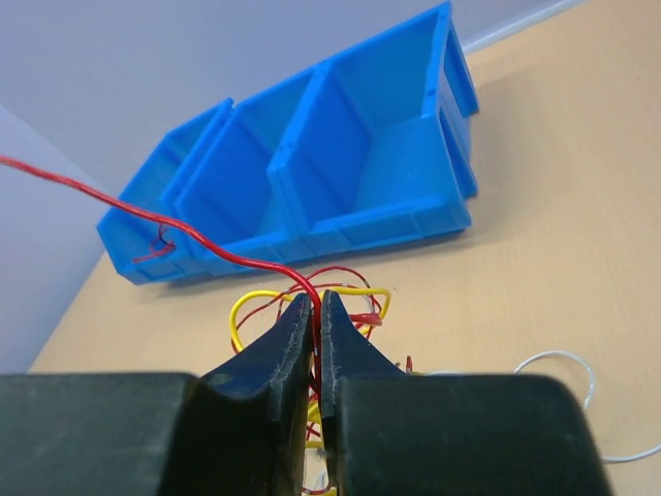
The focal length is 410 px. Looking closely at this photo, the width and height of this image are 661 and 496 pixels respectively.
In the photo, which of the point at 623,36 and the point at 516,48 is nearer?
the point at 623,36

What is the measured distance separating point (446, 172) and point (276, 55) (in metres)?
0.44

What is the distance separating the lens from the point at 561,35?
0.47 m

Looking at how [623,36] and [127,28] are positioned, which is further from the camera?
[127,28]

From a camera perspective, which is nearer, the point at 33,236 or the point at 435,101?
the point at 435,101

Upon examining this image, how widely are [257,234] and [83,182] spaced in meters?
0.56

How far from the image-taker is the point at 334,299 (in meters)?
0.13

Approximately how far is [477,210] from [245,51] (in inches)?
18.09

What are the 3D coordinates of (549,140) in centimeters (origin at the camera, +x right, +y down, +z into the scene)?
(20.2, -10.3, 37.5)

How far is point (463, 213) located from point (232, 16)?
48.0 centimetres

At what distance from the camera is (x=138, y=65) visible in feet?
2.18

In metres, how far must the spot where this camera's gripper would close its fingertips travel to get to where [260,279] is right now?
0.33

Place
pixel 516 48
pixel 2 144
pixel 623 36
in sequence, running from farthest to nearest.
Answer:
pixel 2 144 → pixel 516 48 → pixel 623 36

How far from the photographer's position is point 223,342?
0.44 metres

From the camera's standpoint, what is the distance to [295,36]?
59.9cm

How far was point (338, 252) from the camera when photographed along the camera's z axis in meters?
0.43

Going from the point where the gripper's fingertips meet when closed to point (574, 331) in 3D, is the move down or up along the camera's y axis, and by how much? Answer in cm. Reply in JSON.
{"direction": "down", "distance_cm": 3.2}

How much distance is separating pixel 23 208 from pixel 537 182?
0.85m

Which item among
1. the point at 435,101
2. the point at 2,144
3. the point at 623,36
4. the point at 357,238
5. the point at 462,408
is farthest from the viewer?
the point at 2,144

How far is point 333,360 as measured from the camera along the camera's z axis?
8.4 centimetres

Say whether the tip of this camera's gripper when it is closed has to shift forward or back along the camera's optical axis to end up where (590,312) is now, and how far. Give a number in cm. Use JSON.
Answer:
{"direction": "forward", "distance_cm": 11.2}

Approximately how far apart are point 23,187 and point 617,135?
3.035ft

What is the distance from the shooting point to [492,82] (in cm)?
48.1

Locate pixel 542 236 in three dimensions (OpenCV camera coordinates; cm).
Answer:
(16.3, -1.2, 31.5)

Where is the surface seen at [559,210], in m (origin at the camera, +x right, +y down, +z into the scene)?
(0.180, -0.032, 0.322)

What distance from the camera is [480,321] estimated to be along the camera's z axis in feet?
0.98

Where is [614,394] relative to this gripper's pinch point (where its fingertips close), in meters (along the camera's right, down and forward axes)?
(0.164, 0.061, 0.078)
